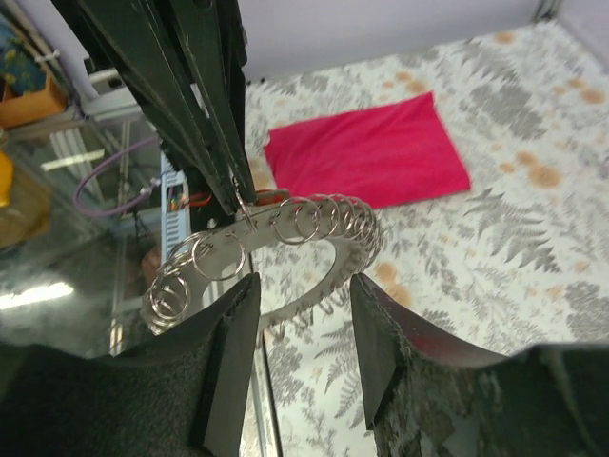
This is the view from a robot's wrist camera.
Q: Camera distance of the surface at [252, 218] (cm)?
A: Around 16.6 cm
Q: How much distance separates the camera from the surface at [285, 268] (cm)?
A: Around 53.4 cm
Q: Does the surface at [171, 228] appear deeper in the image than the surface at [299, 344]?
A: Yes
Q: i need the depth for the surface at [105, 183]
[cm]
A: Around 65.7 cm
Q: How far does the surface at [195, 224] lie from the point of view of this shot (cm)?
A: Around 58.2 cm
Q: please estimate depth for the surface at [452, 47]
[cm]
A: Around 75.9 cm
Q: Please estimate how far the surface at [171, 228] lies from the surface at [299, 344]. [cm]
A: Around 27.5 cm
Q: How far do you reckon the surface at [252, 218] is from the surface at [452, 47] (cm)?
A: Around 77.2 cm
